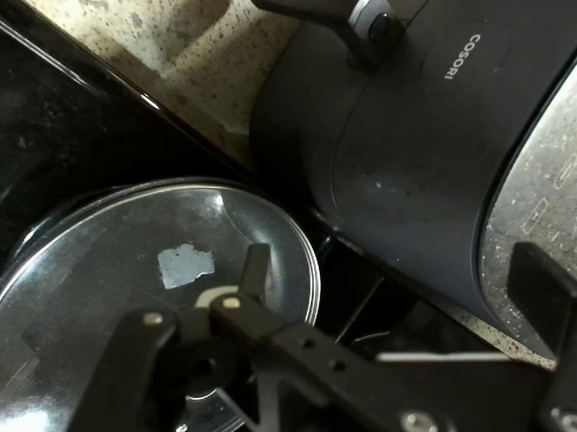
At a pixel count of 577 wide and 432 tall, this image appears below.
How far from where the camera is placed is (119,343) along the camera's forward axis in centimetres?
10.0

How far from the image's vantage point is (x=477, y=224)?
0.235 metres

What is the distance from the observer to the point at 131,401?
83 mm

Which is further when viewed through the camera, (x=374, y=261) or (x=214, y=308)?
(x=374, y=261)

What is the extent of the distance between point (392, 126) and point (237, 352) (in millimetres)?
208

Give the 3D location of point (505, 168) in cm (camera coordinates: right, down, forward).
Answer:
(11.1, -2.4, 21.9)

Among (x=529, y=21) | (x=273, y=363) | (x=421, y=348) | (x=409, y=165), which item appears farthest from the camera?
(x=421, y=348)

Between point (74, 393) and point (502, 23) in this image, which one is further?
point (74, 393)

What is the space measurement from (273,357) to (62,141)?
0.300 m

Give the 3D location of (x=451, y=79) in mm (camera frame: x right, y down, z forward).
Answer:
(93, -79, 249)

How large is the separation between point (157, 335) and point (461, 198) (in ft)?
0.628

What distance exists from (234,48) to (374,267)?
0.828 feet

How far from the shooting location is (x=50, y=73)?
1.023ft

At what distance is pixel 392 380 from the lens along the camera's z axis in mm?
78

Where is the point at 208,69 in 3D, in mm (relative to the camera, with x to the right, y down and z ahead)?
(-75, -137, 417)

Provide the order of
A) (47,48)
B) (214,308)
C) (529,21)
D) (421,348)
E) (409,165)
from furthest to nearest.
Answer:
(421,348)
(47,48)
(409,165)
(529,21)
(214,308)

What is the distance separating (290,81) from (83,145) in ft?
0.572

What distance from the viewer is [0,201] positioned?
323mm

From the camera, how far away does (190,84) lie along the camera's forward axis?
414 mm

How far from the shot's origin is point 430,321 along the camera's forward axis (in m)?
0.427

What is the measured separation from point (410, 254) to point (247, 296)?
8.37 inches

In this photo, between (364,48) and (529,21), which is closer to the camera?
(529,21)

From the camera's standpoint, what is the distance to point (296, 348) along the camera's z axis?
90 millimetres
